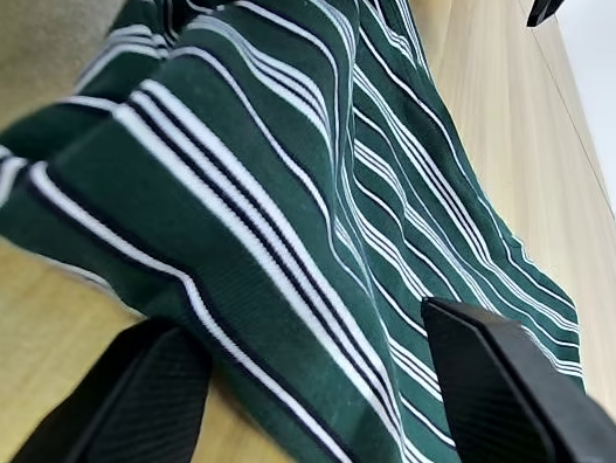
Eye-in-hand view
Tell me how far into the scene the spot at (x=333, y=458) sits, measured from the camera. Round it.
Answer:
approximately 10 centimetres
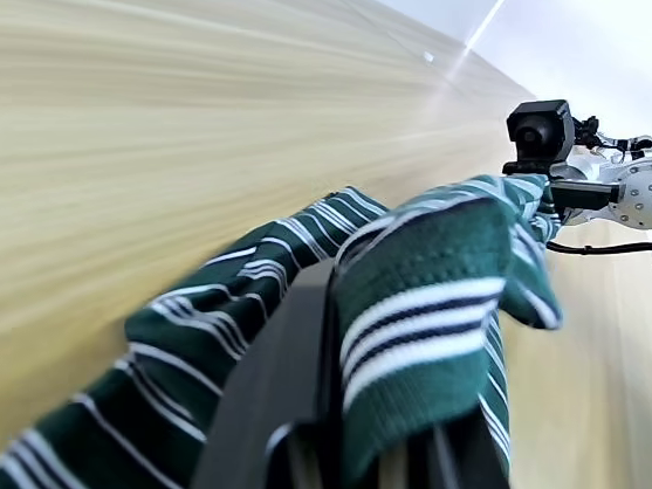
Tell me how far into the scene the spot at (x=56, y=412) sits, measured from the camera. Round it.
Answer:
approximately 8 centimetres
